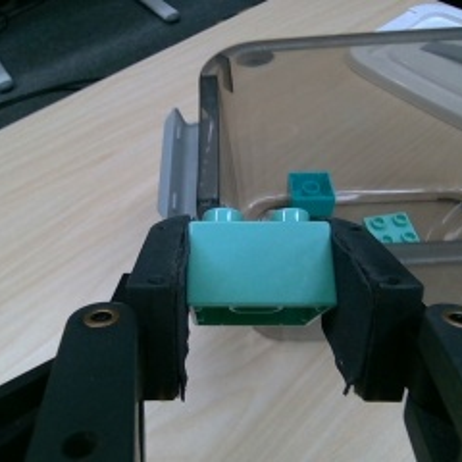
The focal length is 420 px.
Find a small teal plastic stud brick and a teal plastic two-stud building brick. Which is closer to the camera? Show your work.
Small teal plastic stud brick: at (310, 191), depth ≈ 32.3 cm
Teal plastic two-stud building brick: at (260, 280), depth ≈ 9.5 cm
Depths: 9.5 < 32.3
Closer to the camera: teal plastic two-stud building brick
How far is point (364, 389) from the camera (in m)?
0.080
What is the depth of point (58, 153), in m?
0.403
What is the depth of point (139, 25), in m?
1.770
